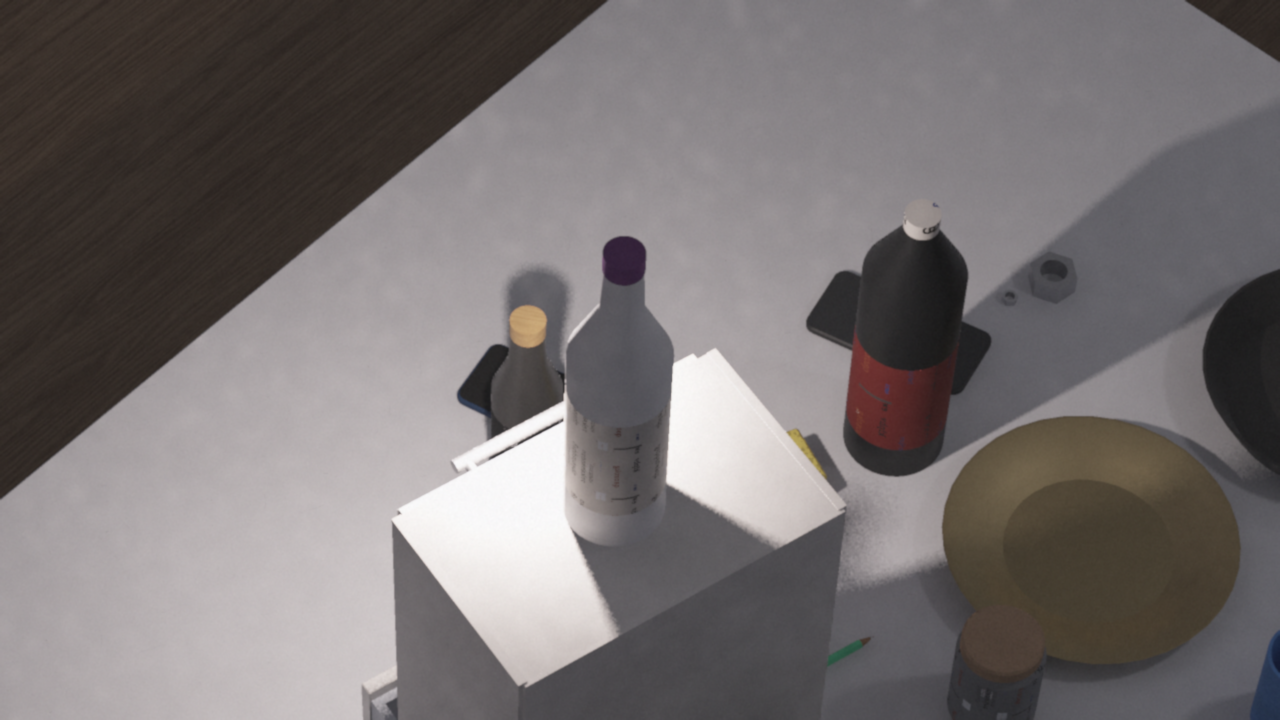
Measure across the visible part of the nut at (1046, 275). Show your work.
True size ≈ 4.3 cm
Edges: (1029, 269), (1075, 285)
Apparent size = √((1075 - 1029)² + (285 - 269)²) = 49 px
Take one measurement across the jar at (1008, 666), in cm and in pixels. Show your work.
True size ≈ 7.2 cm
Edges: (954, 658), (1042, 672)
Apparent size = √((1042 - 954)² + (672 - 658)²) = 89 px
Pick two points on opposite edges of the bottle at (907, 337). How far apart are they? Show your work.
True size ≈ 8.7 cm
Edges: (854, 331), (957, 344)
Apparent size = √((957 - 854)² + (344 - 331)²) = 104 px
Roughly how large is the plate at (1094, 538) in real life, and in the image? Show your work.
True size ≈ 25.3 cm
Edges: (969, 460), (1216, 615)
Apparent size = √((1216 - 969)² + (615 - 460)²) = 292 px
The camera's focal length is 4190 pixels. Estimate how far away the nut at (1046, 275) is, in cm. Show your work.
Depth = focal length · true size / apparent size = 4190 · 4.3 / 49 = 367.7 cm
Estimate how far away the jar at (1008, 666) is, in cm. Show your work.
Depth = focal length · true size / apparent size = 4190 · 7.2 / 89 = 339.0 cm
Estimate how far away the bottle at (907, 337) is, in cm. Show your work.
Depth = focal length · true size / apparent size = 4190 · 8.7 / 104 = 350.5 cm
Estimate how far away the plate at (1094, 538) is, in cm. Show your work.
Depth = focal length · true size / apparent size = 4190 · 25.3 / 292 = 363.0 cm
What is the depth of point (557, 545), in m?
3.062
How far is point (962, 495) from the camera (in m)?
3.586
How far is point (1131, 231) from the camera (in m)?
3.788
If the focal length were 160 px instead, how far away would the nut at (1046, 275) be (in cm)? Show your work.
Depth = focal length · true size / apparent size = 160 · 4.3 / 49 = 14.0 cm
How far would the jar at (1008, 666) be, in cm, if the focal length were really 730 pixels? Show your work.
Depth = focal length · true size / apparent size = 730 · 7.2 / 89 = 59.1 cm
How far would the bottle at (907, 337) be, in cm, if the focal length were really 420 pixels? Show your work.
Depth = focal length · true size / apparent size = 420 · 8.7 / 104 = 35.1 cm
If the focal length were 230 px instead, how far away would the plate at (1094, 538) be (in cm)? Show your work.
Depth = focal length · true size / apparent size = 230 · 25.3 / 292 = 19.9 cm
